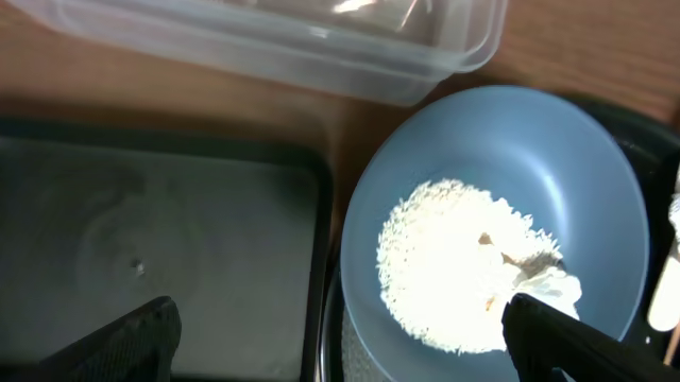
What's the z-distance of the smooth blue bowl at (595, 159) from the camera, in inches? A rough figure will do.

About 9 inches.

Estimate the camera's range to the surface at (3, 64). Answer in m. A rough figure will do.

It's 0.25 meters away.

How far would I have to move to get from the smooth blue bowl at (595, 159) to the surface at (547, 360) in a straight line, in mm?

Approximately 204 millimeters.

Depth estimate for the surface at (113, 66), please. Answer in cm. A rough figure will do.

26 centimeters from the camera.

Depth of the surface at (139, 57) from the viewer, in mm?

257 millimeters from the camera.

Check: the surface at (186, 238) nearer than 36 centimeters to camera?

yep

